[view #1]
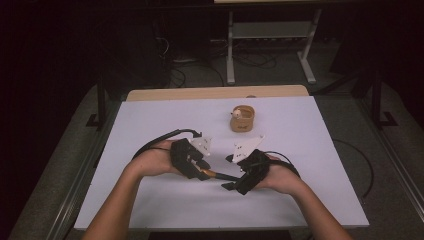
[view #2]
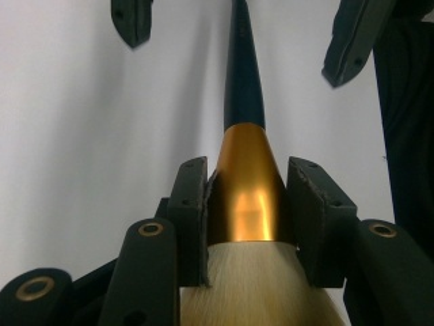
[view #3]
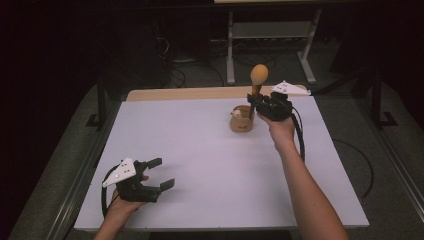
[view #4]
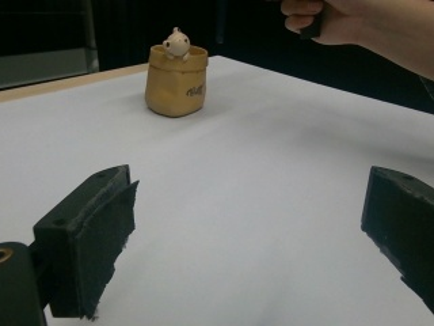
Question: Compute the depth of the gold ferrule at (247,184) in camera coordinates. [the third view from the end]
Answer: 0.088 m.

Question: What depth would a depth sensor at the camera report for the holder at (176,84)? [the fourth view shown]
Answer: 0.365 m.

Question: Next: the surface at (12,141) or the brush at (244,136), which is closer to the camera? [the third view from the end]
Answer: The brush at (244,136).

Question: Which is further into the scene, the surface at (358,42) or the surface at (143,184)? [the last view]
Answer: The surface at (358,42).

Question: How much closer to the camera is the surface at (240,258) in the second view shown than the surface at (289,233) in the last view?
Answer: 0.163 m.

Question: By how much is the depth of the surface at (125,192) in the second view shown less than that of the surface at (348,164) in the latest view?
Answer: 0.137 m.

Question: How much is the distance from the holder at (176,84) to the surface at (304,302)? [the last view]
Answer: 0.278 m.

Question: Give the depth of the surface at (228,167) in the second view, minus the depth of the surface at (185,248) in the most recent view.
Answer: -0.114 m.

